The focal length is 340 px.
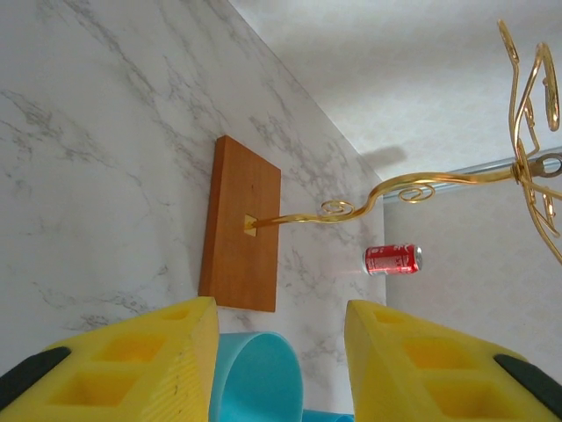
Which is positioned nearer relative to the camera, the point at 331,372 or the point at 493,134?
the point at 331,372

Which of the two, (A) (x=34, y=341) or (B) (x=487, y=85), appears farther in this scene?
(B) (x=487, y=85)

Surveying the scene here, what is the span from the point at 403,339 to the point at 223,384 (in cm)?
14.5

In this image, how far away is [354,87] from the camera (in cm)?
67.1

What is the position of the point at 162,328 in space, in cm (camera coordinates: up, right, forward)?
(-2.5, -2.5, 7.2)

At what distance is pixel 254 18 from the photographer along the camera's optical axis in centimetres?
55.5

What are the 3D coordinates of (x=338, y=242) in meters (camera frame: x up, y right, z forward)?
(-0.066, 0.118, 0.693)

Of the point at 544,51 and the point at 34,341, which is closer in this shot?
the point at 544,51

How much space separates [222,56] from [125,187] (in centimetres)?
26.6

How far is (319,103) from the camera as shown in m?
0.724

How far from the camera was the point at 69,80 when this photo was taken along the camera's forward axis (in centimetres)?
31.1

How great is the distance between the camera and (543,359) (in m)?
0.675

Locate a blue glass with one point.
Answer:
(255, 378)

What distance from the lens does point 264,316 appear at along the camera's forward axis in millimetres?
473

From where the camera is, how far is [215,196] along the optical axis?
16.51 inches

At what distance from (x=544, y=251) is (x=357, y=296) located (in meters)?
0.426

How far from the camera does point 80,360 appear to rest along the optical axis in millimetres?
61

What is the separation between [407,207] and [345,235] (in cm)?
33.9
